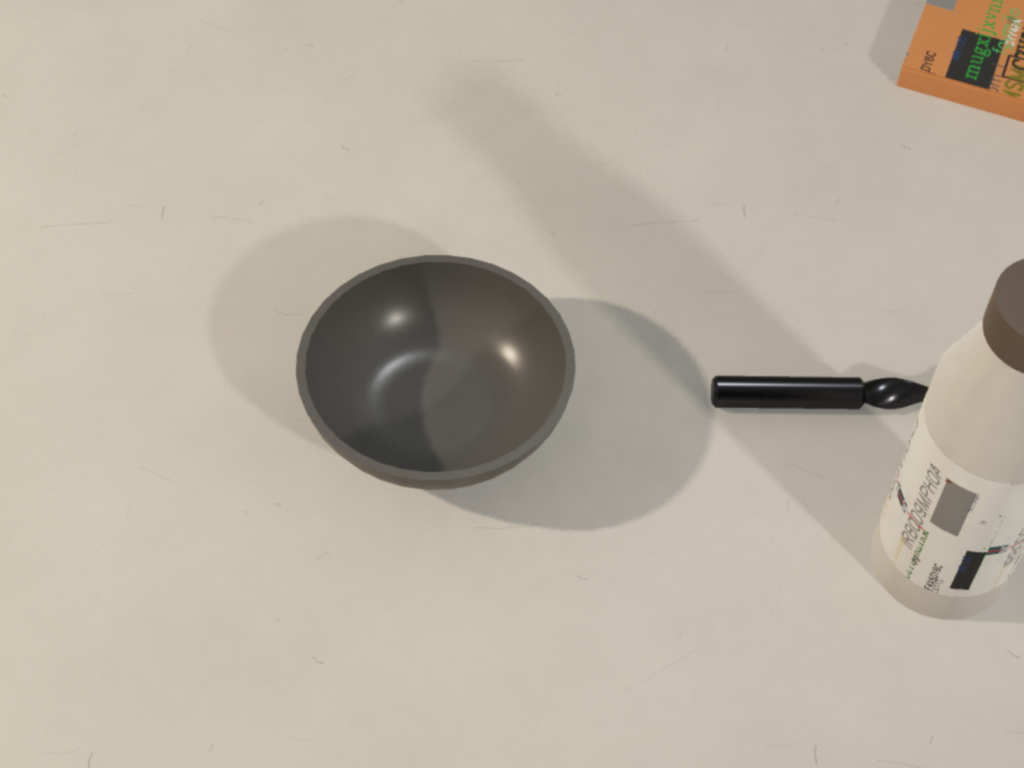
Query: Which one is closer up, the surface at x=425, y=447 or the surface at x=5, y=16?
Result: surface at x=425, y=447
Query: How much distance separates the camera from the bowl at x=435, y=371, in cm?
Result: 57.2
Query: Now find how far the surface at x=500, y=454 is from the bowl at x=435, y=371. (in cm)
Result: 4.2
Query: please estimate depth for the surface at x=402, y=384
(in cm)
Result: 56.8
